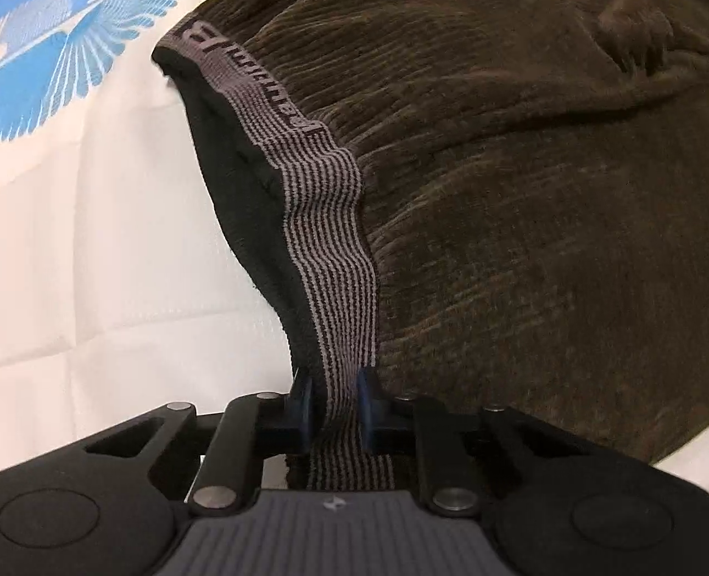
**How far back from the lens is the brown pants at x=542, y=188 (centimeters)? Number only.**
19.1

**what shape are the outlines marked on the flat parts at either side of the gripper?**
They're round, roughly oval as seen from this angle.

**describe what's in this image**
A black robot gripper is positioned over the striped elastic waistband of a dark brown fabric garment lying on a white cloth with a blue printed design.

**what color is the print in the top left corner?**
It's blue.

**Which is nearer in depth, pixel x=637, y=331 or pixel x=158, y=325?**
pixel x=637, y=331

